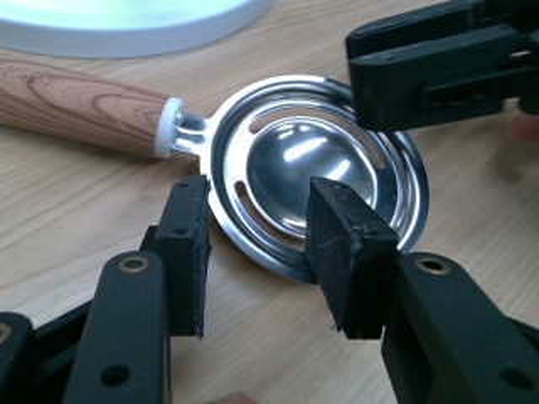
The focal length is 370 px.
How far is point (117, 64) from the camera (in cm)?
14.1
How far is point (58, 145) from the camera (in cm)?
11.8
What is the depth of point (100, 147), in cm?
12.1
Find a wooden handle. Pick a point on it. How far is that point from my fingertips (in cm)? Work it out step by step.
Where the fingertips would meet: at (253, 226), depth: about 11.4 cm
Wooden handle: at (17, 90), depth: about 10.6 cm
Ahead = object depth - fingertip depth = 10.6 - 11.4 = -0.8 cm
Right of the fingertips: about -6.9 cm
Down from the fingertips: about -4.0 cm
Total distance = sqrt(ahead^2 + right^2 + down^2) = sqrt((-0.8)^2 + (-6.9)^2 + (-4.0)^2) = 8.0 cm
